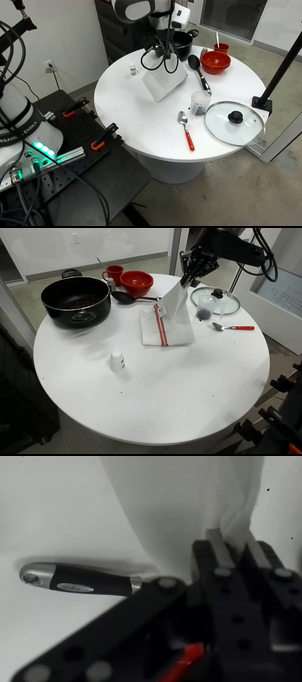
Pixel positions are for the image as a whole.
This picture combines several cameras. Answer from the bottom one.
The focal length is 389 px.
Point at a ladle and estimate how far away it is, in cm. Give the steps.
Location: (98, 582)
Opposite edges: (79, 594), (82, 565)
Size in the image = sqrt((82 - 79)^2 + (594 - 565)^2) = 29 px
Actual size: about 3.1 cm
Depth = focal length * actual size / size in the image = 389 * 3.1 / 29 = 41.6 cm
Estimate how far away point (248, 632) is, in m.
0.094
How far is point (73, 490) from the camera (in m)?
0.377
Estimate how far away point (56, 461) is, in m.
0.355
